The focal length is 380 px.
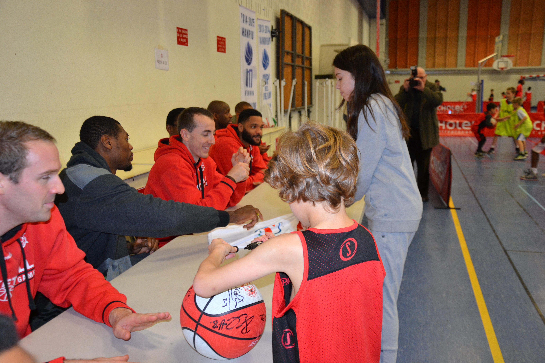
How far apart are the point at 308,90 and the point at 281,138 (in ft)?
31.8

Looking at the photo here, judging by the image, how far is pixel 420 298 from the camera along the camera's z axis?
9.77 ft

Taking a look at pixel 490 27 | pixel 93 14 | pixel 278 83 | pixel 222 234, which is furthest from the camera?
pixel 490 27

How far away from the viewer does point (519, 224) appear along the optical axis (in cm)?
448

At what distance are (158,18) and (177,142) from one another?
7.13ft

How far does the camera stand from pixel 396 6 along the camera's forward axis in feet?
65.4

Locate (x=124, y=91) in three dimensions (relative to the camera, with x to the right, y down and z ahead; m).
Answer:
(-1.44, -0.87, 3.67)

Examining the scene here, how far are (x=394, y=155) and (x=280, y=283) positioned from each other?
0.99 metres

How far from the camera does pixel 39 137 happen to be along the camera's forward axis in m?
1.25

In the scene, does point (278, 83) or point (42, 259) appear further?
point (278, 83)

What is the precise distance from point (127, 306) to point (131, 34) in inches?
125

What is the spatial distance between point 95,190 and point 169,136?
273 cm

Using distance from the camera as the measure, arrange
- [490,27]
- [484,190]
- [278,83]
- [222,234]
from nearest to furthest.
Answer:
[222,234], [484,190], [278,83], [490,27]

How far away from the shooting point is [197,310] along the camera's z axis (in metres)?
1.15

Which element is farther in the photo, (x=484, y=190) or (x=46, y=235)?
(x=484, y=190)

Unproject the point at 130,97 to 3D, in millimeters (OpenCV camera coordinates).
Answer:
(-1413, -836, 3766)

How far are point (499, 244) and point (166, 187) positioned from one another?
3.49m

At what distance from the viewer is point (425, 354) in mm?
2320

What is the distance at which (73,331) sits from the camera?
4.25 feet

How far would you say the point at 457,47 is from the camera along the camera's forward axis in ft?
63.3

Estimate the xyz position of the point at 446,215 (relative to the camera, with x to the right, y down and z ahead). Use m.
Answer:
(2.26, 0.45, 4.93)

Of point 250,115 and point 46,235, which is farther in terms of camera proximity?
point 250,115

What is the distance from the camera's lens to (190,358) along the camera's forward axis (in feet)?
3.81
